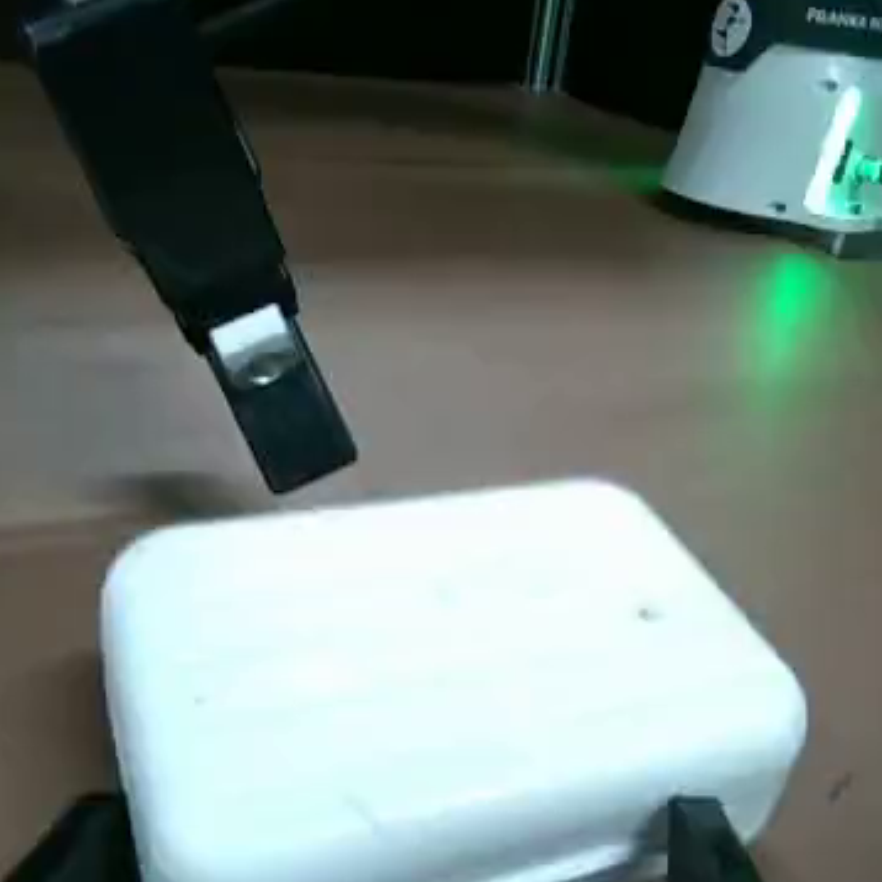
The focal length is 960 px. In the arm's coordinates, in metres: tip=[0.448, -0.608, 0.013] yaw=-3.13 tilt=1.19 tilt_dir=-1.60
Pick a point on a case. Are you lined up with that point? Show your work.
Case: pixel (410, 725)
Where the gripper would land if lowered vertically: (404, 813)
Gap right in the picture ≈ -0.001 m
Gap up in the picture ≈ -0.011 m (as if seen from straight overhead; perspective puts the point's pixel above the landing spot)
Picture right, in the arm's axes = (cos(yaw), sin(yaw)) = (cos(-3.13), sin(-3.13)) = (-1.000, -0.012)
Picture up, in the arm's axes = (-sin(yaw), cos(yaw)) = (0.012, -1.000)
Move = gap right × picture right + gap up × picture up = -0.001 × (-1.000, -0.012) + (-0.011) × (0.012, -1.000) = (0.001, 0.011) m
New position = tip + move = (0.448, -0.608) + (0.001, 0.011) = (0.449, -0.597) m
Distance to move = √(0.001² + 0.011²) = 0.011 m
Lined up (within 0.02 m)? 0.011 < 0.02, so yes
